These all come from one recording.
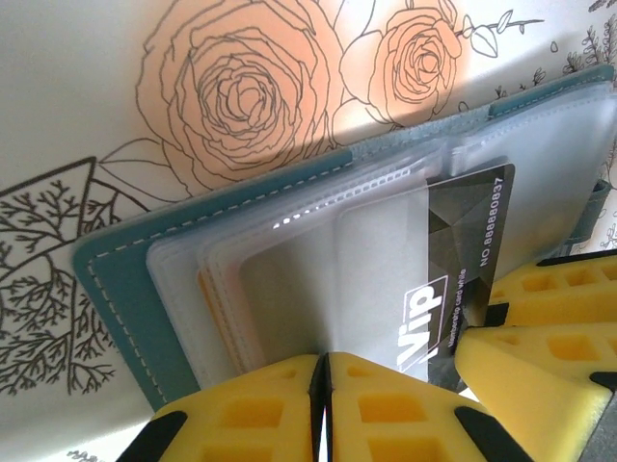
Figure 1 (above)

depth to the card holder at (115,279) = 6.9 centimetres
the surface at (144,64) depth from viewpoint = 5.9 centimetres
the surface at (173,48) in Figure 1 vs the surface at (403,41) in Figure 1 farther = The surface at (403,41) in Figure 1
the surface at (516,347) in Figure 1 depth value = 10.1 centimetres
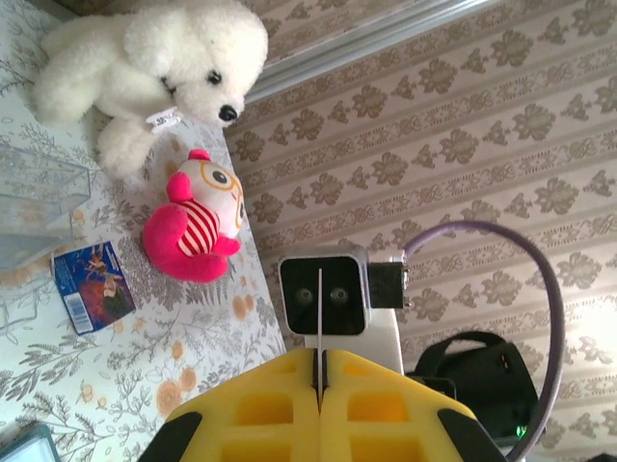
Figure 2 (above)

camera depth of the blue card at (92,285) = 33.1 centimetres
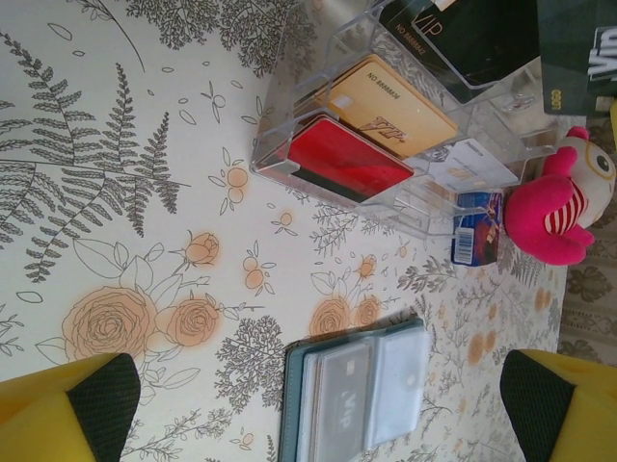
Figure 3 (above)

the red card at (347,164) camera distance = 21.9 centimetres
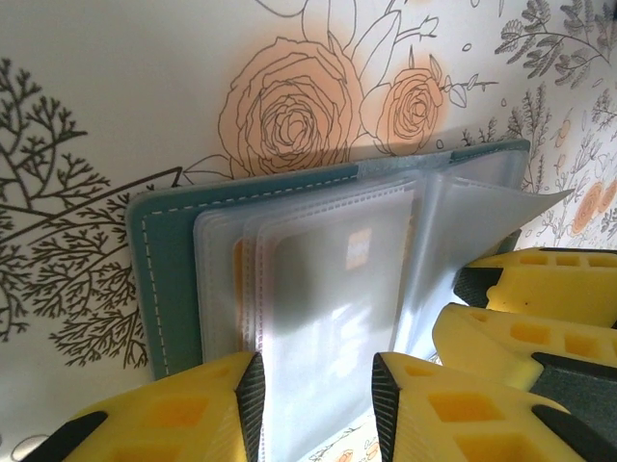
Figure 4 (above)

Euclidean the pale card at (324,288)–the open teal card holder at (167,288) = 3.9 centimetres
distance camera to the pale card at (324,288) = 9.9 centimetres
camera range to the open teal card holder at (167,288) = 8.0 centimetres
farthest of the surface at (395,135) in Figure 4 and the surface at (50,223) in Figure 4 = The surface at (395,135) in Figure 4
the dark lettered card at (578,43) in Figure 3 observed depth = 15.4 centimetres
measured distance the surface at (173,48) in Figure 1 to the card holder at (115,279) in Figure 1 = 4.2 centimetres
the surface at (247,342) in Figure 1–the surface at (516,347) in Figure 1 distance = 7.3 centimetres
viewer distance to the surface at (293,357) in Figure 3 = 24.7 centimetres
